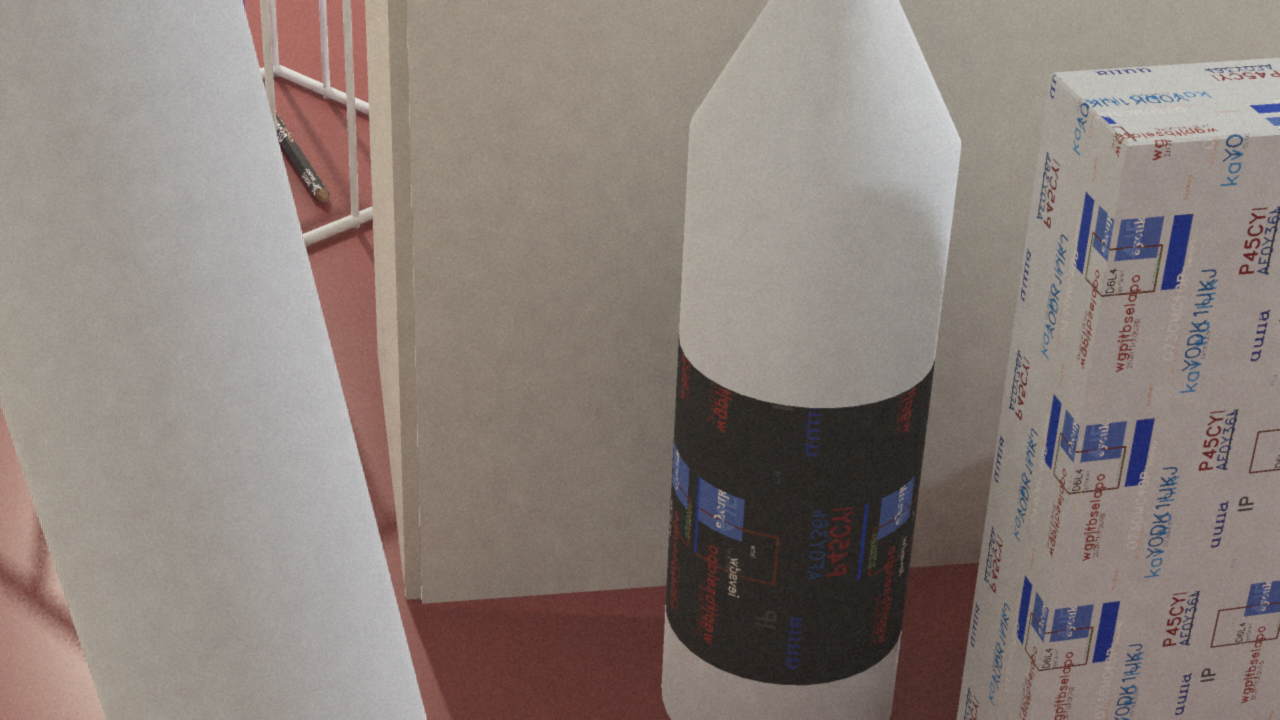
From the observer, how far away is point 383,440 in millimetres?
924

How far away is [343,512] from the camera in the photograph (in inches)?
15.82

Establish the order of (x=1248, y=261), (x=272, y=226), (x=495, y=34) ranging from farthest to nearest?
(x=495, y=34) > (x=1248, y=261) > (x=272, y=226)

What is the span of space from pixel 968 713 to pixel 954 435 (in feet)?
0.484

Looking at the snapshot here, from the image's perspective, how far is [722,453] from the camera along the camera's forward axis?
0.684m

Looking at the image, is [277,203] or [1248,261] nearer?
[277,203]

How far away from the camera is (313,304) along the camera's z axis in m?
0.396

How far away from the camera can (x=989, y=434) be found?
32.46 inches

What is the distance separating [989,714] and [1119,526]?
0.327 ft

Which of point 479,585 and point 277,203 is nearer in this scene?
point 277,203

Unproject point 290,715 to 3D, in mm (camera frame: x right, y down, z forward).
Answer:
(-69, 70, 400)

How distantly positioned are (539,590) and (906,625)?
0.487 ft

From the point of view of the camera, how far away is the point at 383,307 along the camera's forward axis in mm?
884

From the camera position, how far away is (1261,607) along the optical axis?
654 millimetres

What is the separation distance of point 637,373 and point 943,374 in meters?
0.123

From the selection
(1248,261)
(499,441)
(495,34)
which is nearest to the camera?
(1248,261)

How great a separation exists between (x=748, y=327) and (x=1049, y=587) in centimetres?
12.5

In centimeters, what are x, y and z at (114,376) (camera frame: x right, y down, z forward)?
(-9.4, 0.3, 36.6)

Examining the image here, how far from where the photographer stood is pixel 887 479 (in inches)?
27.09

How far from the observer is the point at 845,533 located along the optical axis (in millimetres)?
690

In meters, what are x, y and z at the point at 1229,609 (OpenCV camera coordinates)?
(0.188, 0.080, 0.651)

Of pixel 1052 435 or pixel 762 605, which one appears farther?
pixel 762 605

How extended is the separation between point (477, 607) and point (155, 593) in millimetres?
438
